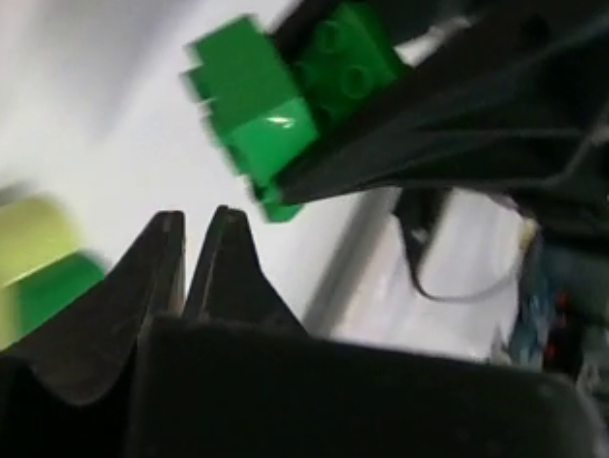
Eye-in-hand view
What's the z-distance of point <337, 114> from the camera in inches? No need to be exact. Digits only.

8

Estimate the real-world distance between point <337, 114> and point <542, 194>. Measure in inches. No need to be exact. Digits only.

16

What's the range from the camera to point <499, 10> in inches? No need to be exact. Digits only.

7

